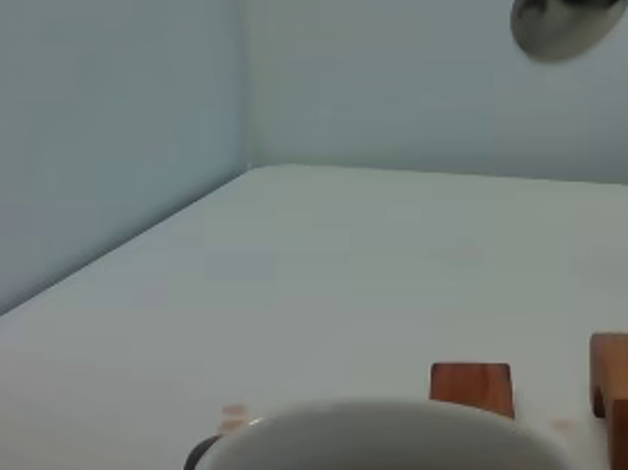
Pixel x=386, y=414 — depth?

315 mm

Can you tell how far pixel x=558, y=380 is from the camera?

554 mm

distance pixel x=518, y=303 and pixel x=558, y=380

91 mm

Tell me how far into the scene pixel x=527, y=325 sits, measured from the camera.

615 mm

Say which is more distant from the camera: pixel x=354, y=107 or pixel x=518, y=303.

pixel x=354, y=107

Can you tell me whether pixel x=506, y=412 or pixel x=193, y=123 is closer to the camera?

pixel x=506, y=412

